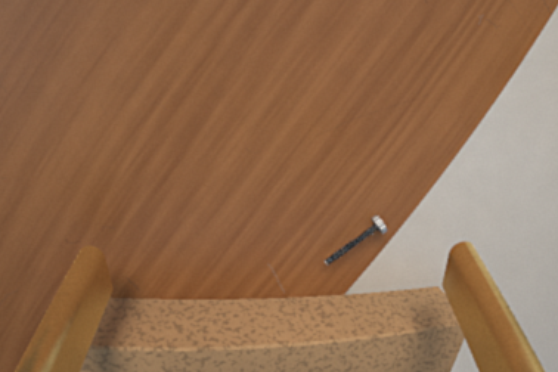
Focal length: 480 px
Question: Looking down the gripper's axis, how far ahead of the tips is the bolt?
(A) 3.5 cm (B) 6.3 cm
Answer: A

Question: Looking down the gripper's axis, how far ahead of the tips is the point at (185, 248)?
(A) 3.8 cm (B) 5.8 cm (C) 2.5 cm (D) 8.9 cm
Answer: C

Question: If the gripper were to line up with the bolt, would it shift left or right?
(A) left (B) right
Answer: B

